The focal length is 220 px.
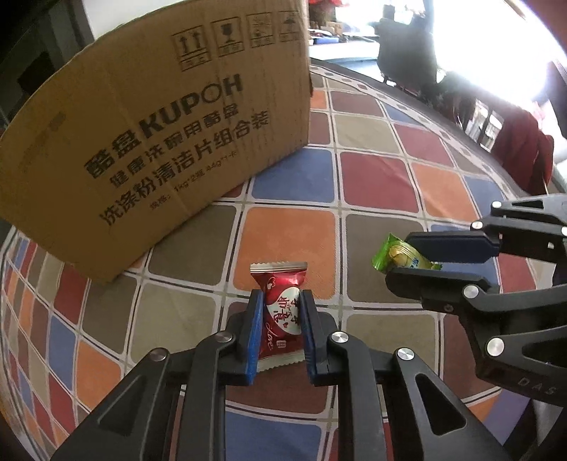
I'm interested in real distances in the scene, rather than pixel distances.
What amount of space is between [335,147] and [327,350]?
0.186 m

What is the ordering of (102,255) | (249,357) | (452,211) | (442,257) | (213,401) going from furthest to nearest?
(452,211)
(102,255)
(442,257)
(249,357)
(213,401)

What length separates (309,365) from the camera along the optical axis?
0.074m

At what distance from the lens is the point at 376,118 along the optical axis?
22.2cm

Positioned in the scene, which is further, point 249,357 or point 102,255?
point 102,255

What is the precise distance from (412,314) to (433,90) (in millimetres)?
597

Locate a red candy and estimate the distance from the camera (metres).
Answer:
[282, 309], 0.114 metres

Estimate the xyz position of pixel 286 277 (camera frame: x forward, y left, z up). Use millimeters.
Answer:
(125, -3, -21)

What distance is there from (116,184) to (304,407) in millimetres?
173

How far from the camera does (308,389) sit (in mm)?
108

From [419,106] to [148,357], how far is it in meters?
0.409

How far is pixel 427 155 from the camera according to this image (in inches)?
7.47

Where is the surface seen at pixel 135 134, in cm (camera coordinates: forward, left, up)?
(8.6, 7.7, 5.6)

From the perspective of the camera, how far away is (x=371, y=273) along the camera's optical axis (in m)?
0.139

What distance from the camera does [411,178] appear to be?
0.174 m

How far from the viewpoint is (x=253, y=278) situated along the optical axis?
0.144 meters

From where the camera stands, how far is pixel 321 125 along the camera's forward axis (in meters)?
0.217

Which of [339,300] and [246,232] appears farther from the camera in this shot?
[246,232]

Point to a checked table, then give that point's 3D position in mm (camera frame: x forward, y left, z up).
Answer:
(372, 170), at (181, -84, 65)
